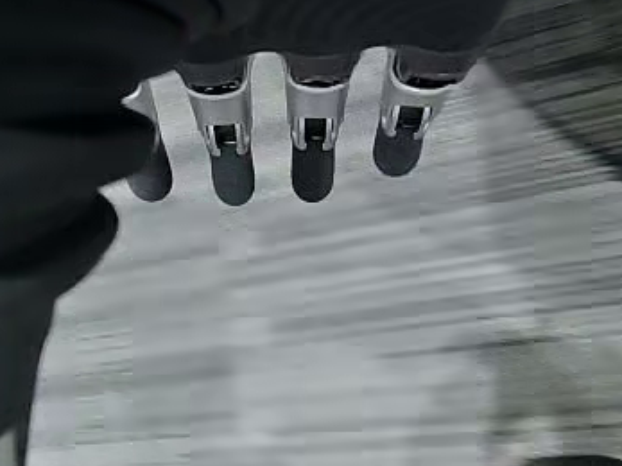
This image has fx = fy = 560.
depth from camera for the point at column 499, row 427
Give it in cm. Close to 60.0 cm.
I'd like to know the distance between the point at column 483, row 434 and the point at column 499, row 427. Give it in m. Looks like 0.018 m.
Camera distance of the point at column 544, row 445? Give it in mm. Its depth is about 587 mm.
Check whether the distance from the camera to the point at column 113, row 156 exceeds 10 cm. No
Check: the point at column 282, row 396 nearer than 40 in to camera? Yes
